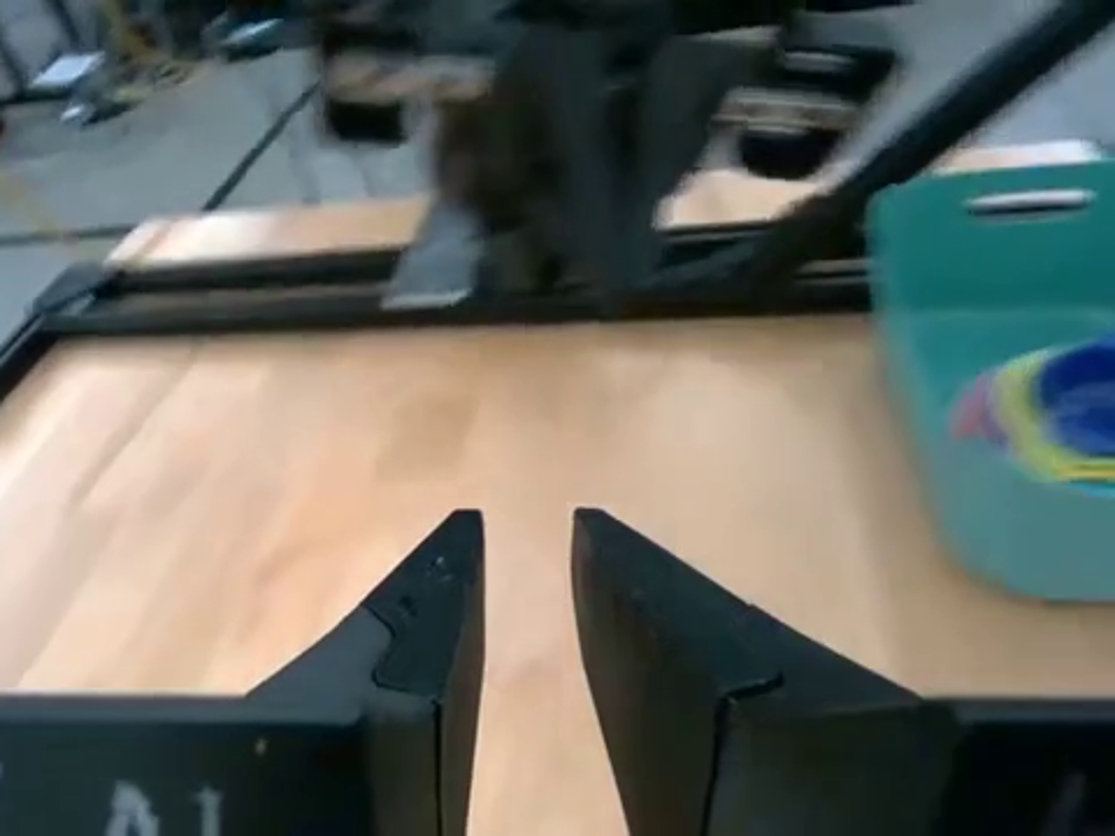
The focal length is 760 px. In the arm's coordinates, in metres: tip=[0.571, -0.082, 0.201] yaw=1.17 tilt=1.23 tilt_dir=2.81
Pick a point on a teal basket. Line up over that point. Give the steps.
Teal basket: at (1032, 256)
Spot straight below the gripper: below the picture
Error right in the picture ≈ 0.247 m
Error up in the picture ≈ 0.256 m
Picture right, in the arm's axes = (cos(yaw), sin(yaw)) = (cos(1.17), sin(1.17)) = (0.390, 0.921)
Picture up, in the arm's axes = (-sin(yaw), cos(yaw)) = (-0.921, 0.390)
Move = error right × picture right + error up × picture up = 0.247 × (0.390, 0.921) + 0.256 × (-0.921, 0.390) = (-0.139, 0.327) m
New position = tip + move = (0.571, -0.082) + (-0.139, 0.327) = (0.432, 0.245) m
Length of the move = √((-0.139)² + 0.327²) = 0.355 m
Lined up before moving (within 0.02 m)? 0.355 ≥ 0.02, so no
